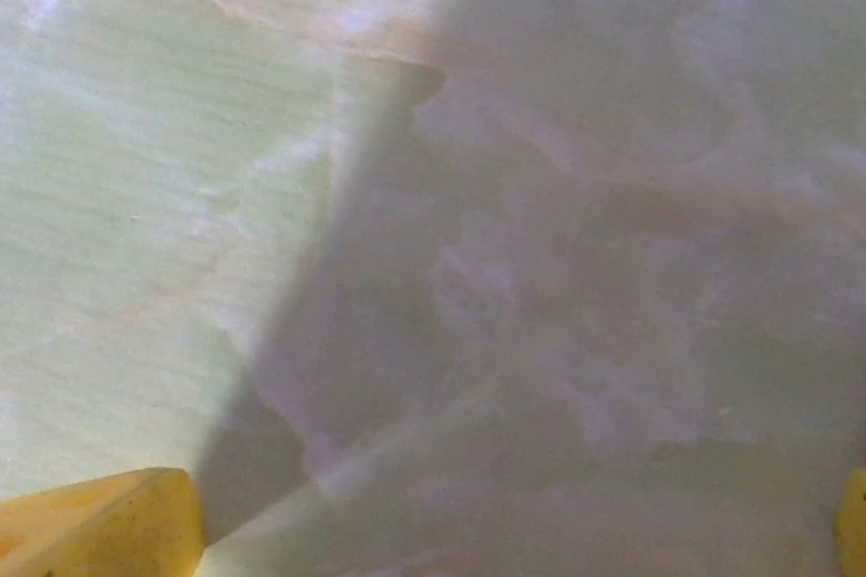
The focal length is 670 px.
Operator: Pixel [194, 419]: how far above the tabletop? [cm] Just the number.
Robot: 0.0
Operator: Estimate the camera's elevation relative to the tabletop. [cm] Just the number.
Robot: 9.8
